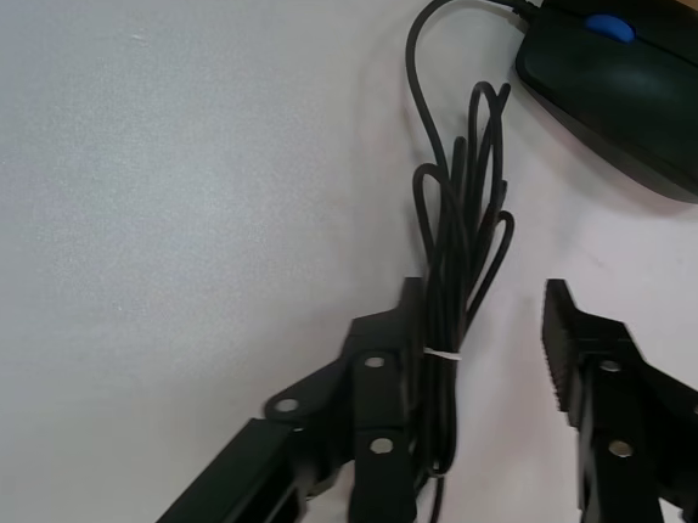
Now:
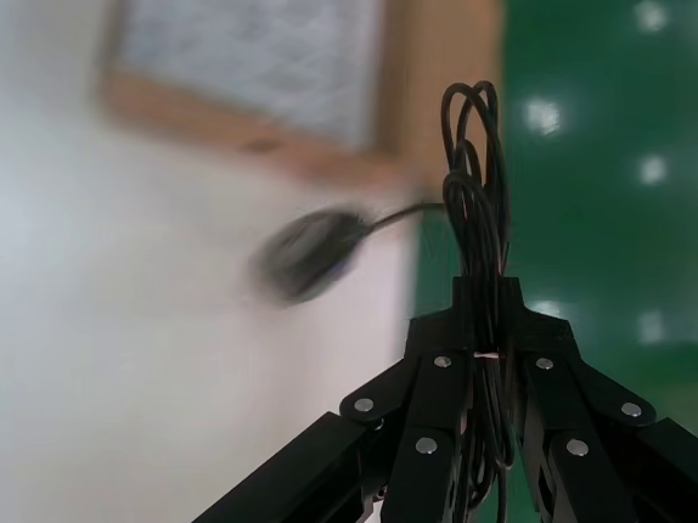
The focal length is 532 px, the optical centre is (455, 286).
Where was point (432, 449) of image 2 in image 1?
on the gripper
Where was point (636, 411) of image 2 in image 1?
on the gripper
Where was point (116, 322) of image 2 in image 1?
[557, 260]
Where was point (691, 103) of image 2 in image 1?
out of view
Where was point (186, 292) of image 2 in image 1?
[641, 210]
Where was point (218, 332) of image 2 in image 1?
[683, 273]
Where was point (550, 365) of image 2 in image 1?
on the gripper
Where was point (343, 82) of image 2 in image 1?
out of view
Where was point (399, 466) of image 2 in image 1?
on the gripper
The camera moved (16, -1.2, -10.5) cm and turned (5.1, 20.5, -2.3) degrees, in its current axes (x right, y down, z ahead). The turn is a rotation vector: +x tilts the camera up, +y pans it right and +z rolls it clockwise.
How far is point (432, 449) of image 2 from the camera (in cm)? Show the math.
Same point in image 1: it moves with the camera, so can't triangulate
Depth ~ 8.8 cm
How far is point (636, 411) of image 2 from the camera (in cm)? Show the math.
Same point in image 1: it moves with the camera, so can't triangulate
Depth ~ 10.0 cm
